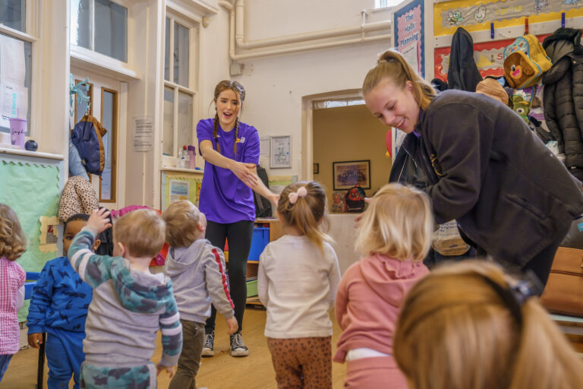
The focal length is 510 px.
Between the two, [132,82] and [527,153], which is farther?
[132,82]

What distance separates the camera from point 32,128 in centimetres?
337

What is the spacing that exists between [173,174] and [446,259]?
102 inches

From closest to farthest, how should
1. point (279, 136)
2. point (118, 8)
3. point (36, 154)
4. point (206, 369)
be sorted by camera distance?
point (206, 369), point (36, 154), point (118, 8), point (279, 136)

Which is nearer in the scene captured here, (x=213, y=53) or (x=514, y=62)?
(x=514, y=62)

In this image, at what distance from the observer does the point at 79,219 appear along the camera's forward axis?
204 cm

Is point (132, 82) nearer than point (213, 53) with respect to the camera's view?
Yes

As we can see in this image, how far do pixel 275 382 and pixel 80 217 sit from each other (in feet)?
3.73

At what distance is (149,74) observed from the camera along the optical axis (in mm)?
4312

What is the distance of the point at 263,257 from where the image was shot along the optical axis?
1849 millimetres

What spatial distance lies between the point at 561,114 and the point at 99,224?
115 inches

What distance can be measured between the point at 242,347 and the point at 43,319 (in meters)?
1.17

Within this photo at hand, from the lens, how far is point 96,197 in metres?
3.42

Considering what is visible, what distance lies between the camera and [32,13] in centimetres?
340

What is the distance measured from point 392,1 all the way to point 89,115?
9.99ft

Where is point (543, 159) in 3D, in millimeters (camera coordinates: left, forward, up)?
(-715, 1455, 98)

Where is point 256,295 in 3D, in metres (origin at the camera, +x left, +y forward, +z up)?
(0.30, 4.48, -0.88)

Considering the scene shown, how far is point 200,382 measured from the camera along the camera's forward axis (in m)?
2.35

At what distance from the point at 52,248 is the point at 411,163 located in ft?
7.39

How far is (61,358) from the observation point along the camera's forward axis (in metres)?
1.93

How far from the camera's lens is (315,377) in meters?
1.70

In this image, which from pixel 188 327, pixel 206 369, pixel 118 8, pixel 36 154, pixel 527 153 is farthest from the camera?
pixel 118 8

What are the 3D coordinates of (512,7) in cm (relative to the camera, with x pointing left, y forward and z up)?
(-143, 333, 121)
